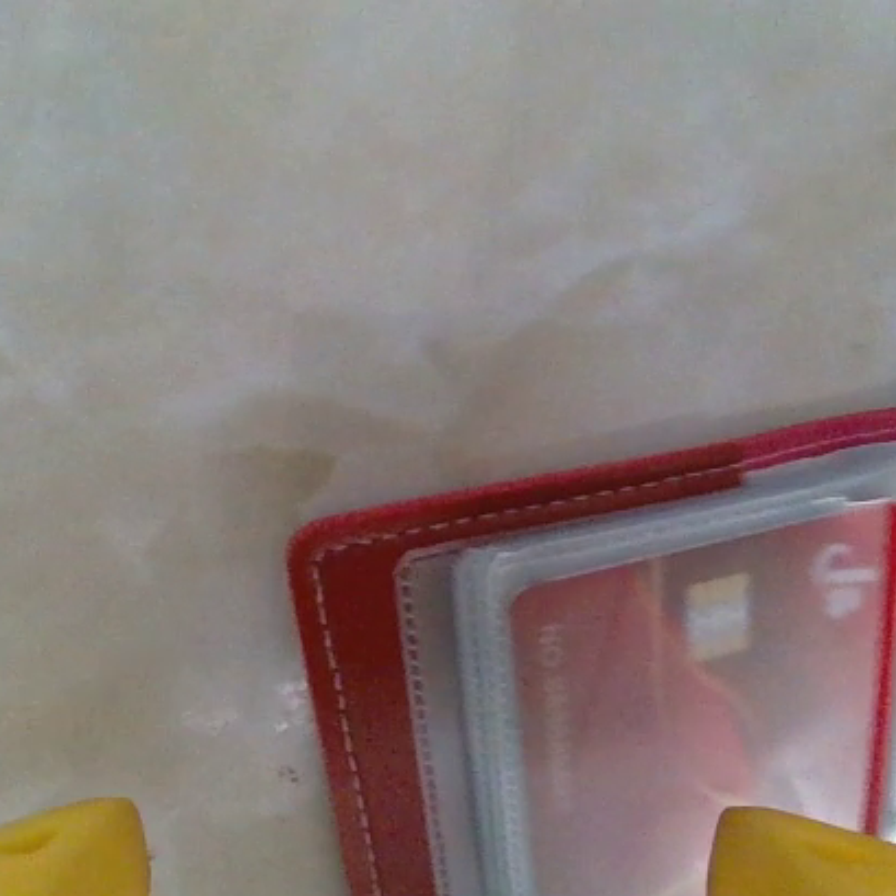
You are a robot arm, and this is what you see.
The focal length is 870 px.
Compute the left/right, up/down and forward/back components of the move to the red credit card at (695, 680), in the hand frame. (in cm)
Answer: 3.8 to the right, then 0.0 up, then 3.1 forward
